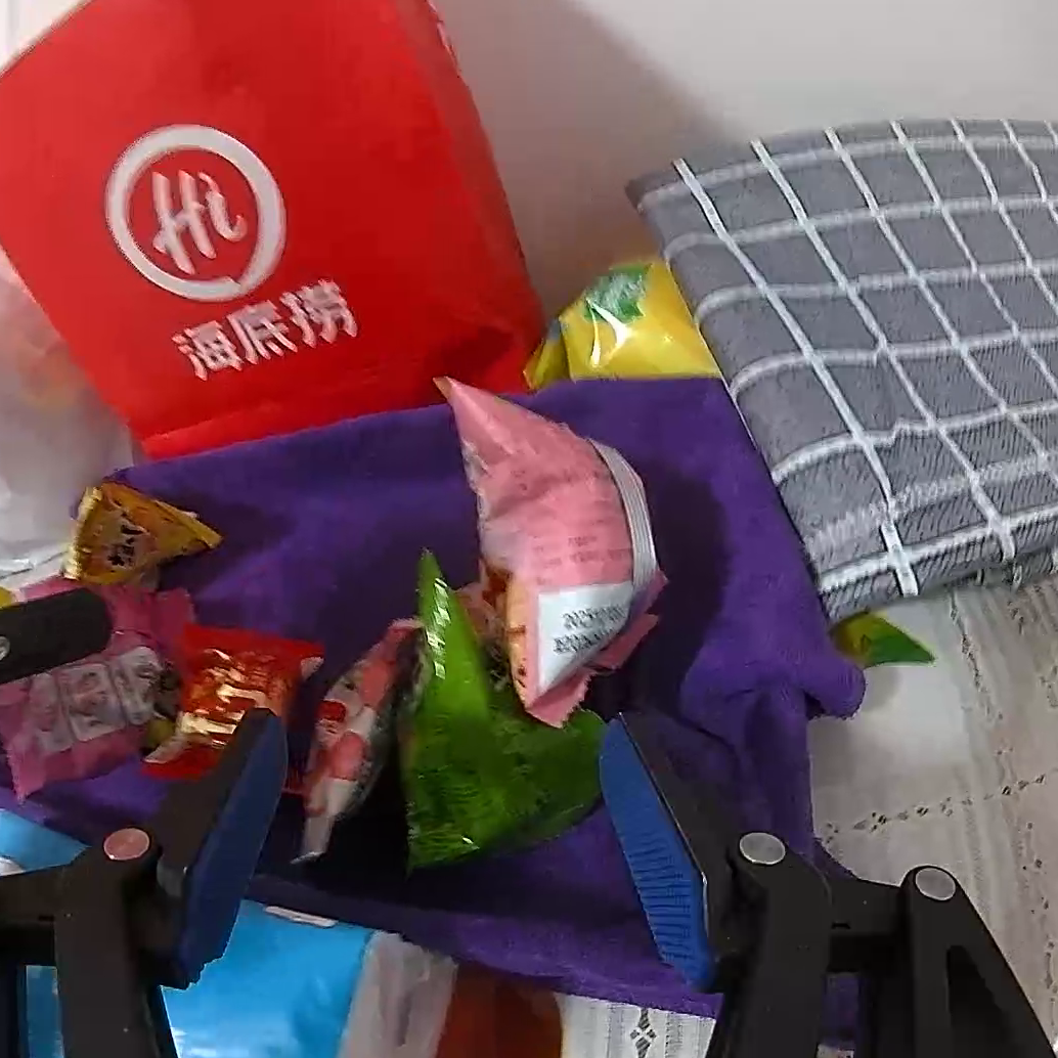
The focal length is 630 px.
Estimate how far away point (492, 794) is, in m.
0.155
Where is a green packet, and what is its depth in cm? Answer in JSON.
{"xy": [488, 777], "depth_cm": 15.4}
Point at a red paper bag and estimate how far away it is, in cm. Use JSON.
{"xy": [237, 176], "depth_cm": 20.7}
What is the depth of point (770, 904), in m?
0.062
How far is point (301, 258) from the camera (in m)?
0.235
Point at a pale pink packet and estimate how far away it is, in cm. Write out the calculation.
Position in the image: (568, 545)
Opposite edges: (482, 556), (648, 516)
Apparent size = √((648 - 482)² + (556 - 516)²) = 171 px
Actual size ≈ 4.7 cm
Distance = focal length × actual size / apparent size = 630 × 4.7 / 171 = 17.3 cm
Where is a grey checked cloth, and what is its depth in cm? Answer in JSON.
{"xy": [966, 352], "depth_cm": 18.3}
